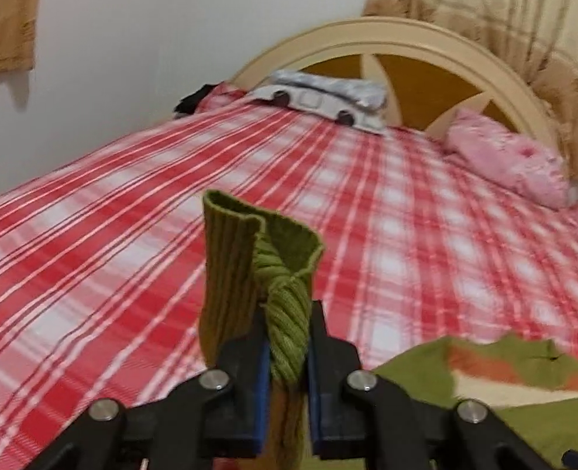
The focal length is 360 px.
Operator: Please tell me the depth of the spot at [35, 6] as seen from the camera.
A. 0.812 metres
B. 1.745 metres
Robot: A.
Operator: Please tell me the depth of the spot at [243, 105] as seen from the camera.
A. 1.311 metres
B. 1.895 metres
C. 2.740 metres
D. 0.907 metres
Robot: A.
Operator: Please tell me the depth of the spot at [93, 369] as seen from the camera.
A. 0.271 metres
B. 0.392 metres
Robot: A.
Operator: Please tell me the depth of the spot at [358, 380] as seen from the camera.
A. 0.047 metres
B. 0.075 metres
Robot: B.
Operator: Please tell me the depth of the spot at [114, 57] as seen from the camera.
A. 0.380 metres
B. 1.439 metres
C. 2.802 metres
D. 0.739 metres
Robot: B.
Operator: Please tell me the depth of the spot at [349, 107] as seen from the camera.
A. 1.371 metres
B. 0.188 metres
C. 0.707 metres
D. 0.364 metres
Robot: A.
